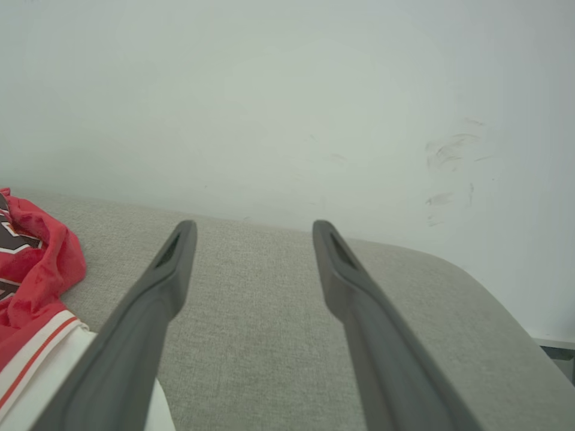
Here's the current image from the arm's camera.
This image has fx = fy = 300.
Tell me if the spot at pixel (539, 215) is farther away than the spot at pixel (398, 39). Answer: Yes
Tell me if the spot at pixel (356, 358) is farther away than the spot at pixel (24, 212). Answer: No
Tell me if the spot at pixel (491, 253) is farther away than the spot at pixel (179, 17). Answer: Yes
Along the viewing direction, how far away is the spot at pixel (380, 50)? Answer: 46.9 cm
Can you measure the spot at pixel (380, 50) to the spot at pixel (179, 17)? Answer: 31.8 cm
